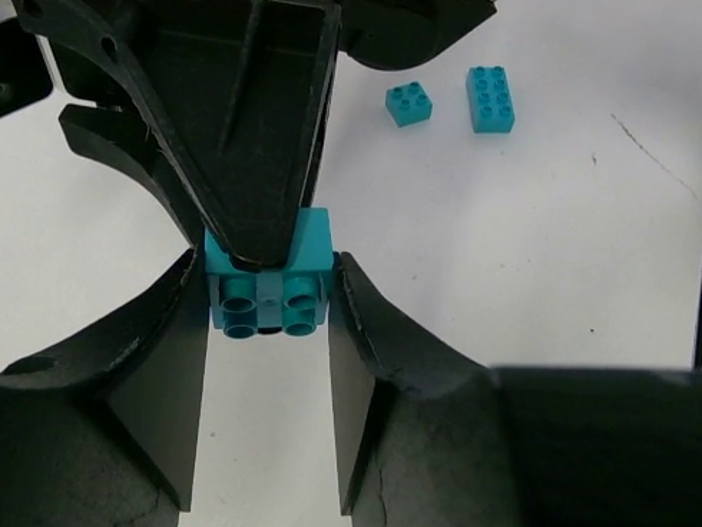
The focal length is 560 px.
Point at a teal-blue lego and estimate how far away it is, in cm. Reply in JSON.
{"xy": [487, 83], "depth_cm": 50.5}
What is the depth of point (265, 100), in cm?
15.1
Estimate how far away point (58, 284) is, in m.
0.446
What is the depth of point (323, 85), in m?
0.152
